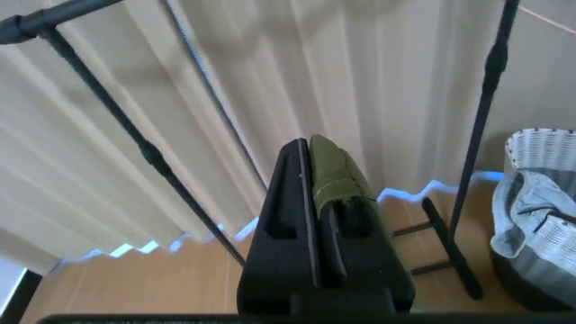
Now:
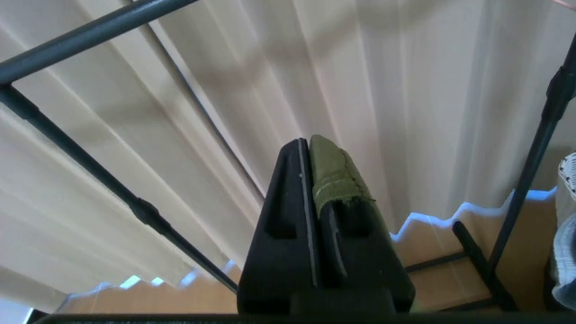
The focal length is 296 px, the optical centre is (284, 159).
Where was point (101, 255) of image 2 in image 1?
[97, 217]
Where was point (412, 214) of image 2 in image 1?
[386, 189]
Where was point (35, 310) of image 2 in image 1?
[28, 270]
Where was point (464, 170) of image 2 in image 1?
[431, 148]
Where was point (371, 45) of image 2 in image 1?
[351, 27]
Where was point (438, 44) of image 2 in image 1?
[408, 30]
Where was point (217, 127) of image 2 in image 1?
[216, 93]
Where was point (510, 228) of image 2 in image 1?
[463, 193]
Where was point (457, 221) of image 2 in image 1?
[426, 198]
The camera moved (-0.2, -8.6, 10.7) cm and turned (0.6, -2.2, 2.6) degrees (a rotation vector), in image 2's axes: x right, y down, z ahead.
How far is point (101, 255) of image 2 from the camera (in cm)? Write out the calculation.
Match in image 1: (97, 217)
Lens distortion: small
With the camera's turn undone = (97, 217) rotated by (-0.6, 2.2, -2.6) degrees = (115, 227)
Disparity in y = 227 - 255 = -28 px
Pixels from centre = 227 - 159 = 68 px
Depth = (focal length * move down - pixels from centre * move ahead) / disparity = (296 * (-8.6) - 68 * 10.7) / (-28) = (-2545.6 - 727.6) / (-28) = -3273.2 / (-28) = 116.9 cm
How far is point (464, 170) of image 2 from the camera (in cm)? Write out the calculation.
Match in image 1: (431, 148)
Lens distortion: small
With the camera's turn undone = (431, 148) rotated by (-0.6, 2.2, -2.6) degrees = (445, 144)
Disparity in y = 144 - 170 = -26 px
Pixels from centre = 144 - 159 = -15 px
Depth = (focal length * move down - pixels from centre * move ahead) / disparity = (296 * (-8.6) - (-15) * 10.7) / (-26) = (-2545.6 - (-160.5)) / (-26) = -2385.1 / (-26) = 91.7 cm
